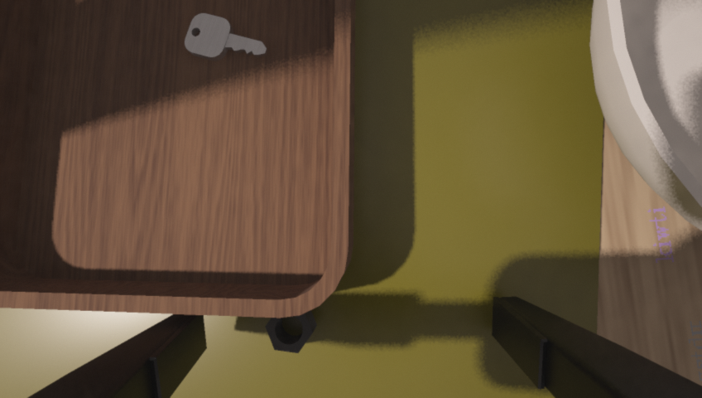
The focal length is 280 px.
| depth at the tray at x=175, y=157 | 121 mm |
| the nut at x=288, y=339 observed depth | 109 mm |
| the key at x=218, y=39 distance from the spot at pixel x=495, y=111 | 121 mm |
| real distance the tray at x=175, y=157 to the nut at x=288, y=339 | 90 mm |
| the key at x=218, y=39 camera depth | 121 mm |
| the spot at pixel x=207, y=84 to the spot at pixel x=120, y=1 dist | 61 mm |
